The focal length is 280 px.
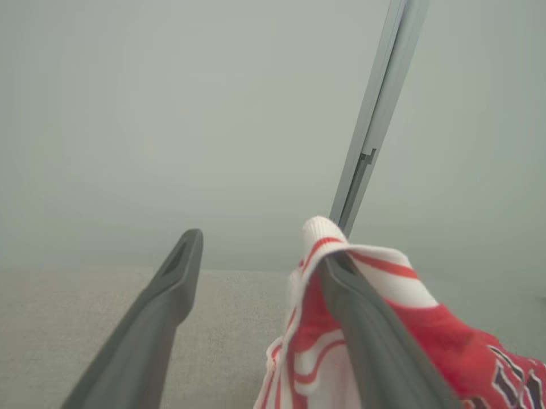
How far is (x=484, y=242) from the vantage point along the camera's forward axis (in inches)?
30.42

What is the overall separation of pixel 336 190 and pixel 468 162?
31.5 cm

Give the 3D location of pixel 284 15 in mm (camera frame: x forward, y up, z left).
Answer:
(480, 319, -18)

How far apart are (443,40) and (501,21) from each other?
121mm

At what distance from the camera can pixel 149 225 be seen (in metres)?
0.597

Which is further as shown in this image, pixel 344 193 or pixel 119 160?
pixel 344 193

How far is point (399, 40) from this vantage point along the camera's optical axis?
53.4 cm

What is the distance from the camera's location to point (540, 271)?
2.823 ft

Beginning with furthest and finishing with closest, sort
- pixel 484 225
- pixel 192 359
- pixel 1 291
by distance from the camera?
pixel 484 225, pixel 1 291, pixel 192 359

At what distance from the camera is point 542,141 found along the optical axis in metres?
0.665

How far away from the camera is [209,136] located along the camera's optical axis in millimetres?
542

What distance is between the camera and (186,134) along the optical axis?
533mm

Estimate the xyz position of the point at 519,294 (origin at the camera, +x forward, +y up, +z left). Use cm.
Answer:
(43.4, -14.1, -38.6)

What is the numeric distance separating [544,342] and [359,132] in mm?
439

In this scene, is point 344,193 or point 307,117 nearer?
point 307,117

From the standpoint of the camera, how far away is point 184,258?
0.087m

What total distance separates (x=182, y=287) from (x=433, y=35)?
0.655 meters
